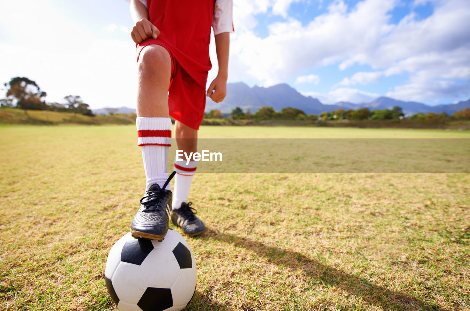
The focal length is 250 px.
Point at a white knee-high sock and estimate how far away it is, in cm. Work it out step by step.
Position in the image: (155, 148)
Edges: (153, 118), (161, 186)
Size in the image = √((161 - 153)² + (186 - 118)²) = 68 px
Real size ≈ 15.7 cm
Depth = focal length · real size / size in the image = 250 · 15.7 / 68 = 57.7 cm
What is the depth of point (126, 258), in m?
0.51
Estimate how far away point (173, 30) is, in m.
0.65
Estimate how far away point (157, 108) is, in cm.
54.5
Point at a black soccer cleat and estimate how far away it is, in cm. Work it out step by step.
Position in the image: (153, 213)
Edges: (144, 237), (174, 171)
Size in the image = √((174 - 144)² + (237 - 171)²) = 72 px
Real size ≈ 15.1 cm
Depth = focal length · real size / size in the image = 250 · 15.1 / 72 = 52.4 cm
